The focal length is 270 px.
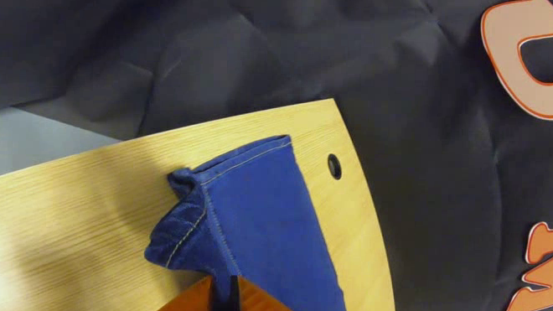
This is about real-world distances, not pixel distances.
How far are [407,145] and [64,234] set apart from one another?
67.7 centimetres

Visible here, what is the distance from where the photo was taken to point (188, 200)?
0.655 ft

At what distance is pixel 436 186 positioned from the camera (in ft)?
1.888

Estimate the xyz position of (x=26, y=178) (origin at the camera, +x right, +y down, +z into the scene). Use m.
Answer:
(-0.208, 0.019, 0.152)

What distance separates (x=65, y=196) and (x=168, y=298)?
152mm

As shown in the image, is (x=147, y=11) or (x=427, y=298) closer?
(x=147, y=11)

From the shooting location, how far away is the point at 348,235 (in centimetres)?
54.7

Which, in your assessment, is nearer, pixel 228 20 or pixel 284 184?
pixel 284 184

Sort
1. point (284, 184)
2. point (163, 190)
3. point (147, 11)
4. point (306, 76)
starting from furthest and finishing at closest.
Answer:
point (306, 76)
point (147, 11)
point (284, 184)
point (163, 190)

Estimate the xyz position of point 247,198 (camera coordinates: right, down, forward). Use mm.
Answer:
(-37, 63, 343)

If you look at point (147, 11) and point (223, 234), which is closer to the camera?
point (223, 234)

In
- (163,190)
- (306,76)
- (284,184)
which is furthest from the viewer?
(306,76)

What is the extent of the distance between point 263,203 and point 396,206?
467 mm

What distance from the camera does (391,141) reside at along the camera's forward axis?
2.070 feet

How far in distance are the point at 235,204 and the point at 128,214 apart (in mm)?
137

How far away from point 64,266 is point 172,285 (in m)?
0.111

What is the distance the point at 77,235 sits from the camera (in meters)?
0.174

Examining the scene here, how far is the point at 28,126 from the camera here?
0.670m

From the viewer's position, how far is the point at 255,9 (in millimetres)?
565

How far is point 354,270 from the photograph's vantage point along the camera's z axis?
0.528m

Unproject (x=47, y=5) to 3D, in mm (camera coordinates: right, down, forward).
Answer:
(-403, -337, 284)

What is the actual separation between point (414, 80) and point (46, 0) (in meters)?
0.787

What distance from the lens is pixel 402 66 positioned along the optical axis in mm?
550
